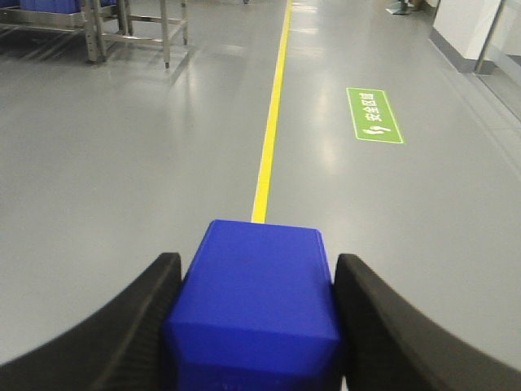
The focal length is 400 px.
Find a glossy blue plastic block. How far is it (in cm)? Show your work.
Location: (250, 325)
Opposite edges: (174, 305), (333, 305)
Size in the image = 333 - 174 = 159 px
Physical size ≈ 4.2 cm
Distance from the camera = focal length · physical size / size in the image = 400 · 4.2 / 159 = 10.6 cm
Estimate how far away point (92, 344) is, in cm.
7.2
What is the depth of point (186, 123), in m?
2.281
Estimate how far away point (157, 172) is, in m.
1.877
